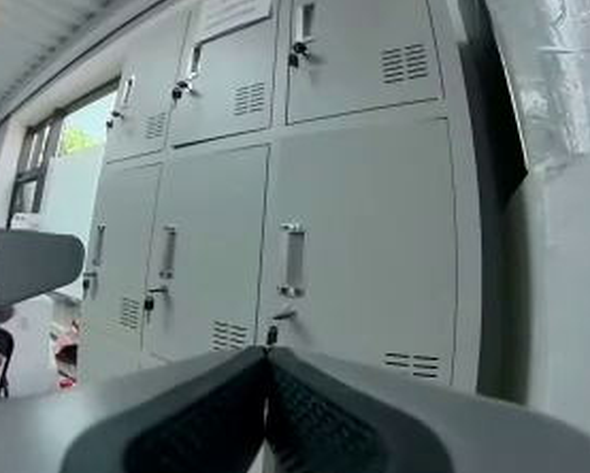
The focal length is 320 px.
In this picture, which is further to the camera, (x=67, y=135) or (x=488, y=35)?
(x=67, y=135)

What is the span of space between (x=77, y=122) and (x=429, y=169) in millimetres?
3265

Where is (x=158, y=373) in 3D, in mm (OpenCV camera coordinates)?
(-39, 41, 87)

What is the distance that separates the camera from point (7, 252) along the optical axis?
8.8cm

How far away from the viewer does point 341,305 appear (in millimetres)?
438

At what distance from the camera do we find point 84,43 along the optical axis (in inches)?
73.33

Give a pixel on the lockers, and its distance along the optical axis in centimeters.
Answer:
(299, 143), 50.4 centimeters

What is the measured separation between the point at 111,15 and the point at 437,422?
2.51 metres

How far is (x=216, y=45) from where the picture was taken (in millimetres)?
631

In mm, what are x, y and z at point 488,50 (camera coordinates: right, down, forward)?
(324, -294, 434)

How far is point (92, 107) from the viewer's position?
246.1 cm

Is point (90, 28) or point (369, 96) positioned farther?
point (90, 28)

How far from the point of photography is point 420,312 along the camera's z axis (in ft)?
1.30

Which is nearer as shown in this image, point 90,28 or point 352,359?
point 352,359

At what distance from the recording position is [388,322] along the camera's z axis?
41.0 cm

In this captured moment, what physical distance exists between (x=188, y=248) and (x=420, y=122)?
1.497ft

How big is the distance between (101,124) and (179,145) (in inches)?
89.98

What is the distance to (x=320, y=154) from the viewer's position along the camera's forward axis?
483mm
